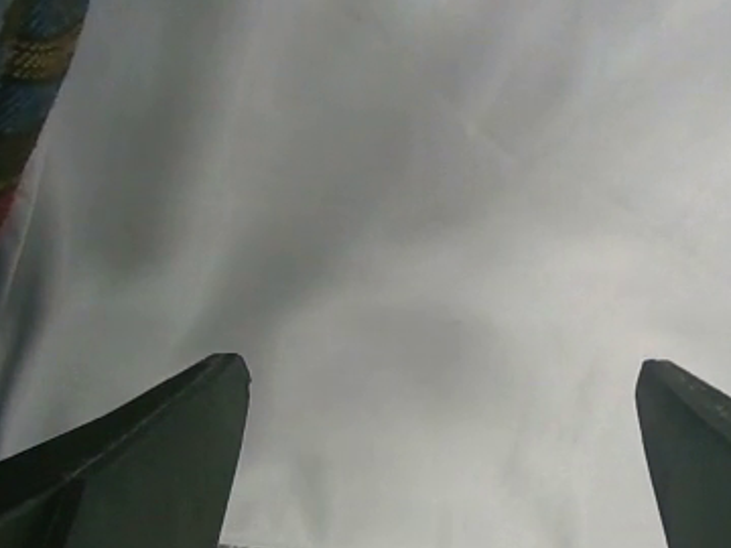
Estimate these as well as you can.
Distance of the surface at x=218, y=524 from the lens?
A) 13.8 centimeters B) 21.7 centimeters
A) 13.8 centimeters

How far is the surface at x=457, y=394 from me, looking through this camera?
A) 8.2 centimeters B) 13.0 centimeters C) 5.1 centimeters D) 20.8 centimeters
D) 20.8 centimeters

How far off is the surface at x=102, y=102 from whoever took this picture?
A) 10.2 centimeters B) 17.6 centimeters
B) 17.6 centimeters

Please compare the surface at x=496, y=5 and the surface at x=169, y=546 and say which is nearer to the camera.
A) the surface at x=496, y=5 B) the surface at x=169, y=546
B) the surface at x=169, y=546

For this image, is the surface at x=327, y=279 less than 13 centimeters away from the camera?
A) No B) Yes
A) No

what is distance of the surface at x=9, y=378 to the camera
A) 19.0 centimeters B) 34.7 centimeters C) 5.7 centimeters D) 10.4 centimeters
A) 19.0 centimeters

